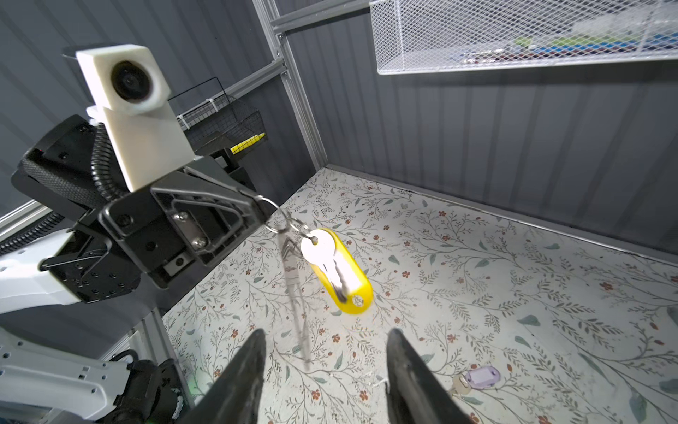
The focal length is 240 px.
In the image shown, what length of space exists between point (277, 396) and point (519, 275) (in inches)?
20.33

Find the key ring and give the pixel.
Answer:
(319, 247)

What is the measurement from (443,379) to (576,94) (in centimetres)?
48.6

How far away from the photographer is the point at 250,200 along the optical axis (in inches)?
5.26

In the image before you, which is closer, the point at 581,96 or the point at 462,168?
the point at 581,96

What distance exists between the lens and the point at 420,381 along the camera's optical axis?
0.219 ft

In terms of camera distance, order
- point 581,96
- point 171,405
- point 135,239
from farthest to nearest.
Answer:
point 171,405, point 581,96, point 135,239

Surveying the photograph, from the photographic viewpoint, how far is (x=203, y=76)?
63.7 cm

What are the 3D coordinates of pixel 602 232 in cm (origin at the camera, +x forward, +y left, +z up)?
(48.0, -55.7, -4.5)

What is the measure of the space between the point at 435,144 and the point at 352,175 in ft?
1.055

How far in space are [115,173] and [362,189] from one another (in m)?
0.676

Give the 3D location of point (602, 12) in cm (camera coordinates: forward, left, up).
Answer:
(26.4, -30.6, 20.3)

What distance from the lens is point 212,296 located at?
2.222 feet

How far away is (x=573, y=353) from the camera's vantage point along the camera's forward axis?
1.193ft

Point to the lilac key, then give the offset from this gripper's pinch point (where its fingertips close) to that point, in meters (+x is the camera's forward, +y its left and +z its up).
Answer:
[482,377], offset (0.278, -0.243, -0.198)

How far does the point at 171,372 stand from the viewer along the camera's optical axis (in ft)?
1.773

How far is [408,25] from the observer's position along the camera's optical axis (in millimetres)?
374

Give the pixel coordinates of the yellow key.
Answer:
(343, 279)

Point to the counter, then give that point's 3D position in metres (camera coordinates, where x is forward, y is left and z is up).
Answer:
(514, 275), at (0.467, -0.367, -0.122)

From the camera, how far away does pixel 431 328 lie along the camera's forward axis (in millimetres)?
448

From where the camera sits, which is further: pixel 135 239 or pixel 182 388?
pixel 182 388
